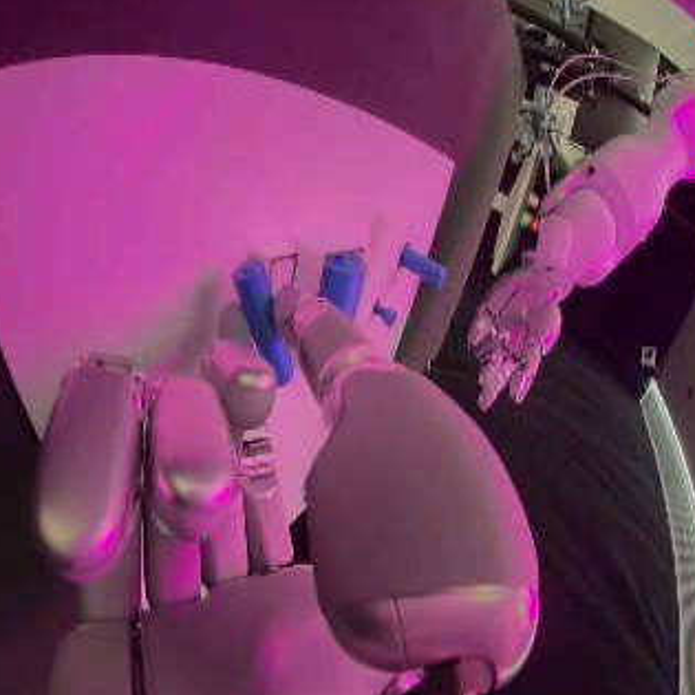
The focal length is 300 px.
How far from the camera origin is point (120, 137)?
76 mm

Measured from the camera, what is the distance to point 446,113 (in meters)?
0.289

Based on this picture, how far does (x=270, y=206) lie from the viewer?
5.94 inches

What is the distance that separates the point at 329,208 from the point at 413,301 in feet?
0.915

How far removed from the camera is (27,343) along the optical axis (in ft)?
0.223

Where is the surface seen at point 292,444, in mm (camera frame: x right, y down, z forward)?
(-54, 77, 287)

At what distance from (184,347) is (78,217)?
7.5cm

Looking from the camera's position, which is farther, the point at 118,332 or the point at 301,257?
the point at 301,257

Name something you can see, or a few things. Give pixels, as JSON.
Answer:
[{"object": "small blue peg", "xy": [257, 318]}]

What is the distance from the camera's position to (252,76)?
0.110 m

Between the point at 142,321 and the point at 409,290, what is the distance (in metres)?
0.337

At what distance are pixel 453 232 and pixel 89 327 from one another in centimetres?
51.3

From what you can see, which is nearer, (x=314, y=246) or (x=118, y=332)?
(x=118, y=332)

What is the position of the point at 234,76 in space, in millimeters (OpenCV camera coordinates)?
(-42, -93, 103)

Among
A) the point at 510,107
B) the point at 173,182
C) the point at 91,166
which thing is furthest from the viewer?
the point at 510,107

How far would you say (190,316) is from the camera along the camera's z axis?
0.441 feet

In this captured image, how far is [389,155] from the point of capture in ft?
0.749

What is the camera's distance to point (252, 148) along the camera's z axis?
12.7cm
